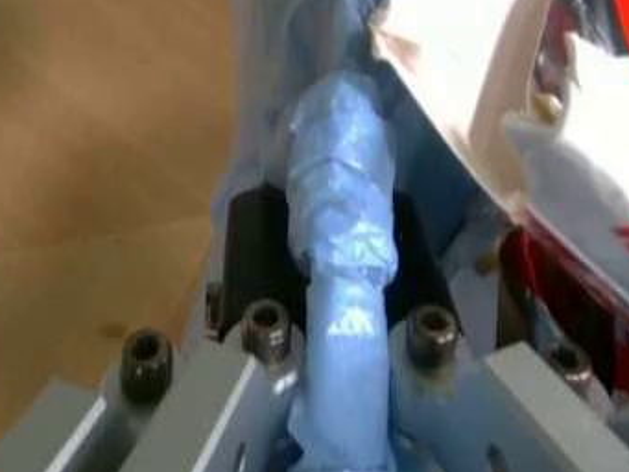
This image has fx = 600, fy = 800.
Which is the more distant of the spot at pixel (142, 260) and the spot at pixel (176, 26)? The spot at pixel (176, 26)
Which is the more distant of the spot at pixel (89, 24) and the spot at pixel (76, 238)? The spot at pixel (89, 24)
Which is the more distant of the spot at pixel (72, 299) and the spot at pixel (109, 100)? The spot at pixel (109, 100)
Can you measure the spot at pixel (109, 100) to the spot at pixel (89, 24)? 7.0 centimeters
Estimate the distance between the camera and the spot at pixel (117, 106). 51.7 centimeters
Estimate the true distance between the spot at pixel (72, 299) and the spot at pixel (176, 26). 23.1 centimeters
